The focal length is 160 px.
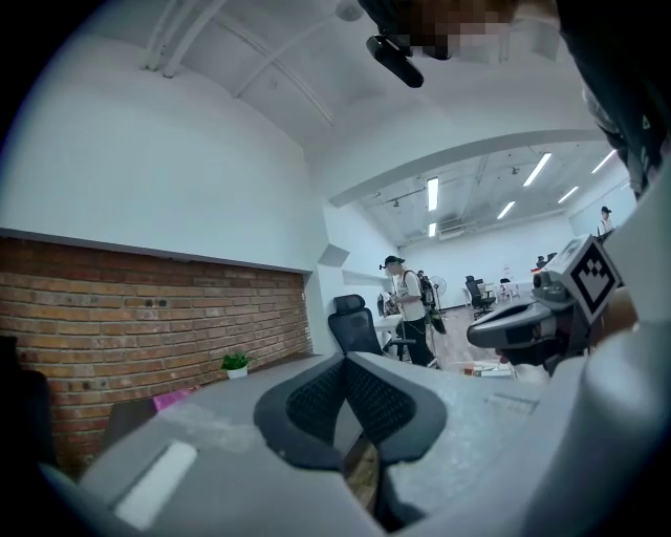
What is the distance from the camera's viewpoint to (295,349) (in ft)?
3.79

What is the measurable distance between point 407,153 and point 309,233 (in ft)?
3.70

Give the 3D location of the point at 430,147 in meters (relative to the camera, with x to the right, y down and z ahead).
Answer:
(0.773, -1.032, 1.006)

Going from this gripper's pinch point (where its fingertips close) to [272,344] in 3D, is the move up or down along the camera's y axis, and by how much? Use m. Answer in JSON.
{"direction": "down", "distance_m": 0.465}

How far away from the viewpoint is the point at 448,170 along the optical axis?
241.5 cm

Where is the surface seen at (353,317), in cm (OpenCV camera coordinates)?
(14.6, 42.3, 139.5)

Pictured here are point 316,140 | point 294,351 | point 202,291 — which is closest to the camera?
point 202,291

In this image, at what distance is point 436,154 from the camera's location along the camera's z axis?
1012 millimetres

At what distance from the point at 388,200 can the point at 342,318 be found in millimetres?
2893

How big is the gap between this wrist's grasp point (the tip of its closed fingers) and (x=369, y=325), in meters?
1.45

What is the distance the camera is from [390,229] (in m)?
4.63

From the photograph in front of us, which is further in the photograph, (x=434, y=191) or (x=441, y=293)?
(x=441, y=293)

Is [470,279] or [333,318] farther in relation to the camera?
[470,279]

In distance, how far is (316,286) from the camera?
135.5 cm

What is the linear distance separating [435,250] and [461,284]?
55.90 inches

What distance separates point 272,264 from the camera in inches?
40.16

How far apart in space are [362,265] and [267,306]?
1594 millimetres

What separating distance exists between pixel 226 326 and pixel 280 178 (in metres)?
1.26

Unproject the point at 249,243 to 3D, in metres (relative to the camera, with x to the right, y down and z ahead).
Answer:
(-0.549, -0.167, 0.897)

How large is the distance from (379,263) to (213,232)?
288.6 centimetres

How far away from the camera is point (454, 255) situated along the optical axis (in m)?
4.48

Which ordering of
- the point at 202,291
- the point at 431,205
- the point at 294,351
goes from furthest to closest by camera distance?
the point at 431,205 > the point at 294,351 > the point at 202,291

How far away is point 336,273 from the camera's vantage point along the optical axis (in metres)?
1.60

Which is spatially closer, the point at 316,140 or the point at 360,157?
the point at 360,157

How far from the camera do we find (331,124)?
1491 millimetres

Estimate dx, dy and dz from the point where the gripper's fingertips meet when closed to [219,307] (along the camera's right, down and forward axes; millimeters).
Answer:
(-688, 161, 664)

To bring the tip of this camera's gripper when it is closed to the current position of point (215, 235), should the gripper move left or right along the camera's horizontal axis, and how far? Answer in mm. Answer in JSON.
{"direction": "left", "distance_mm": 667}
